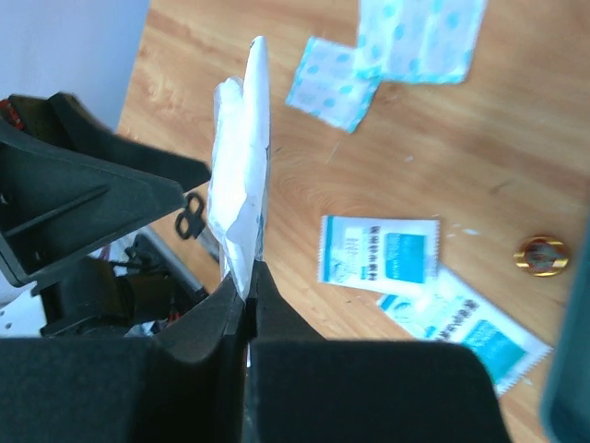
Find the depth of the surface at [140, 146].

27.3cm

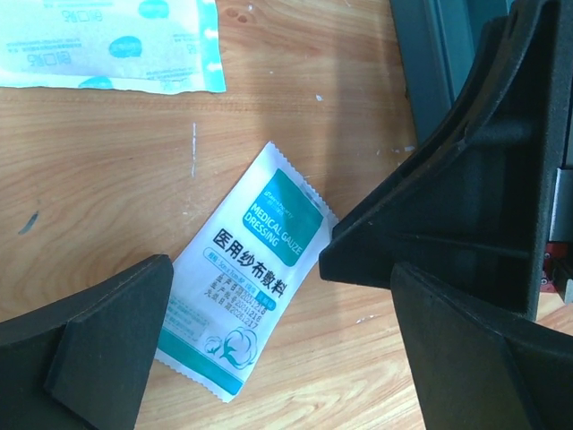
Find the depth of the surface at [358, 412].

21.4cm

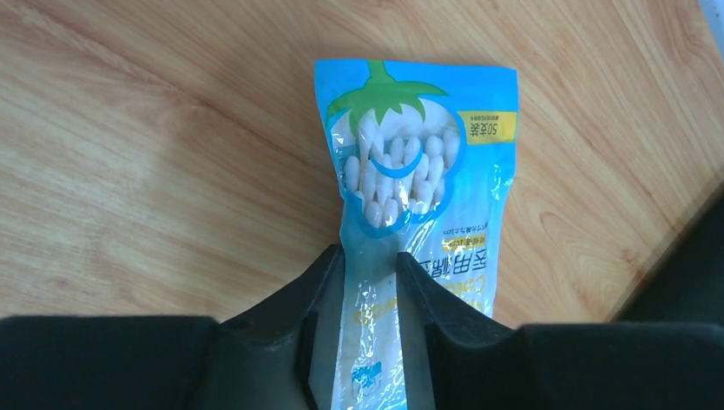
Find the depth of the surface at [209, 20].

11.5cm

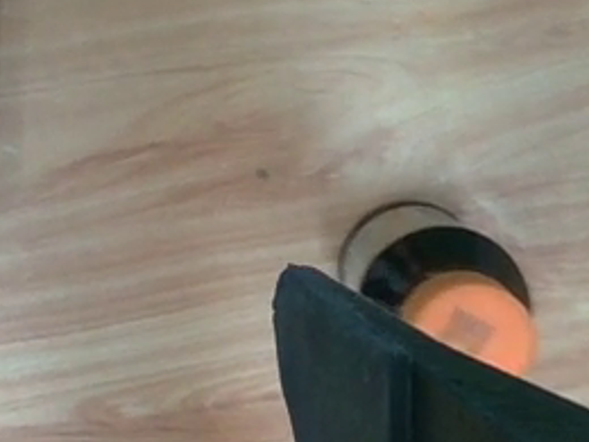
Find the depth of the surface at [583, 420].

9.7cm

